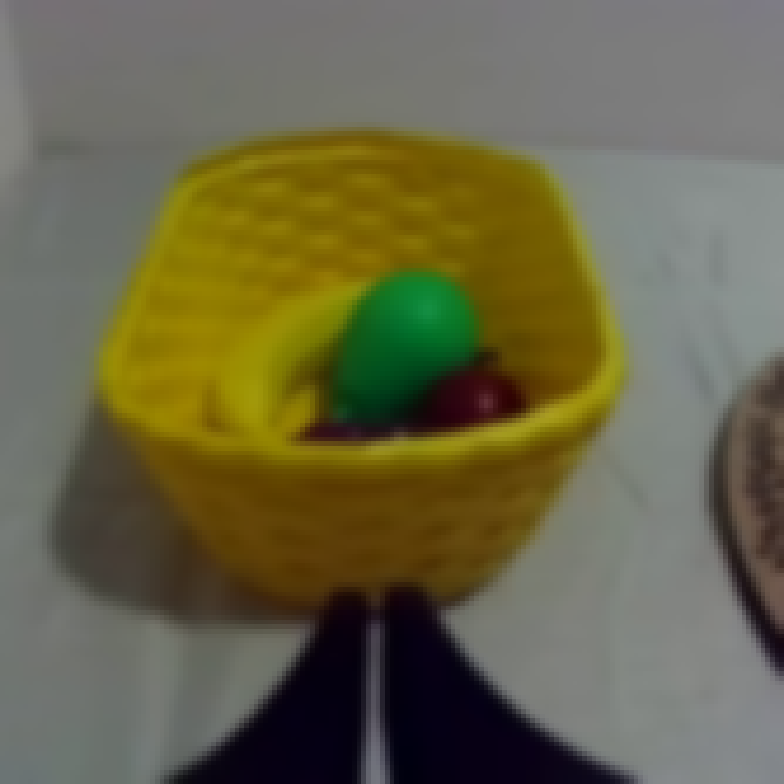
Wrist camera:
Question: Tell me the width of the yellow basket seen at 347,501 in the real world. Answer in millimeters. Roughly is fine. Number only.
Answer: 178

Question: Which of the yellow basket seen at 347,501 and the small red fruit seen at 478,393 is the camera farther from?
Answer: small red fruit

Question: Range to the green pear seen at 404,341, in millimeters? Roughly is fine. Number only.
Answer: 358

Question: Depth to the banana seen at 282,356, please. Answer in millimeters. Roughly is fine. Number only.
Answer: 397

